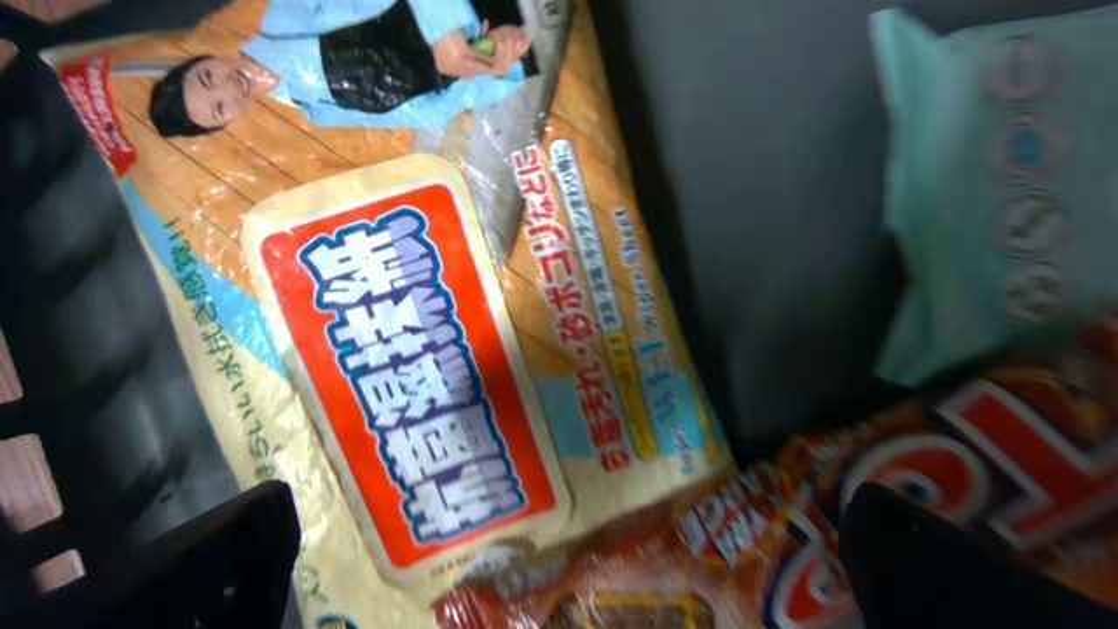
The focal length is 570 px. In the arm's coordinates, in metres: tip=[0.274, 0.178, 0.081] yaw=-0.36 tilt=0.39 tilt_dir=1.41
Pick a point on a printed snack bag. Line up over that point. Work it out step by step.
Printed snack bag: at (362, 151)
Where the gripper would land: (573, 442)
Offset right in the image ~ -0.045 m
Offset up in the image ~ 0.066 m
Image right, in the arm's axes = (cos(yaw), sin(yaw)) = (cos(-0.36), sin(-0.36)) = (0.936, -0.352)
Image up, in the arm's axes = (-sin(yaw), cos(yaw)) = (0.352, 0.936)
Move = offset right * image right + offset up * image up = -0.045 * (0.936, -0.352) + 0.066 * (0.352, 0.936) = (-0.019, 0.078) m
New position = tip + move = (0.274, 0.178) + (-0.019, 0.078) = (0.255, 0.256) m
Distance to move = sqrt((-0.019)**2 + 0.078**2) = 0.080 m
Lined up to begin with (within 0.02 m)? 0.080 >= 0.02, so no
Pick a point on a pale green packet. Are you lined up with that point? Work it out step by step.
Pale green packet: at (1003, 88)
Where the gripper would land: (573, 442)
Offset right in the image ~ 0.088 m
Offset up in the image ~ 0.079 m
Image right, in the arm's axes = (cos(yaw), sin(yaw)) = (cos(-0.36), sin(-0.36)) = (0.936, -0.352)
Image up, in the arm's axes = (-sin(yaw), cos(yaw)) = (0.352, 0.936)
Move = offset right * image right + offset up * image up = 0.088 * (0.936, -0.352) + 0.079 * (0.352, 0.936) = (0.110, 0.043) m
New position = tip + move = (0.274, 0.178) + (0.110, 0.043) = (0.384, 0.221) m
Distance to move = sqrt(0.110**2 + 0.043**2) = 0.118 m
Lined up (within 0.02 m)? 0.118 >= 0.02, so no
